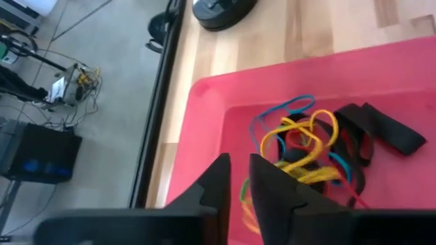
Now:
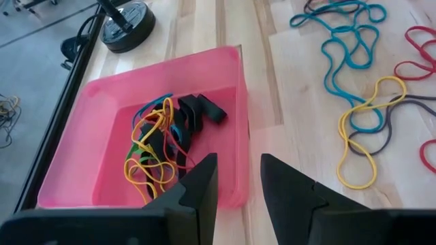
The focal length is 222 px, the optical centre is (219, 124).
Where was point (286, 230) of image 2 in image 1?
on the gripper
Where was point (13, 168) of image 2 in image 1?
[101, 132]
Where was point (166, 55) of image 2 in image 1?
[287, 35]
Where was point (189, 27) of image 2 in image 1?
out of view
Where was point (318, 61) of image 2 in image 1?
out of view
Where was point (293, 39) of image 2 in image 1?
out of view
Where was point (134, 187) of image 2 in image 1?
hidden
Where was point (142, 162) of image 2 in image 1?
hidden
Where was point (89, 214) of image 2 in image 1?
on the gripper
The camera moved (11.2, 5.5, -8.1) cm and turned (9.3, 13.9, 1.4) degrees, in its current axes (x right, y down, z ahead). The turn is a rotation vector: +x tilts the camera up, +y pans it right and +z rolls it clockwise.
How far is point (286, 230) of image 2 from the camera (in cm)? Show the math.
Match in image 1: it moves with the camera, so can't triangulate
Depth by eye ≈ 7.5 cm
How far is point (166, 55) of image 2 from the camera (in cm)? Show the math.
Match in image 1: (287, 35)
Lens distortion: small
Corrected for the turn = (287, 35) rotated by (-9.3, -13.9, -1.4) degrees = (228, 77)
Parallax in x = 228 − 166 = 62 px
Pixels from centre = 228 − 219 = 9 px
Depth = (focal length × move right − pixels from centre × move ahead) ÷ parallax = (222 × 11.2 − 9 × (-8.1)) ÷ 62 = (2486.4 − (-72.9)) ÷ 62 = 2559.3 ÷ 62 = 41.3 cm
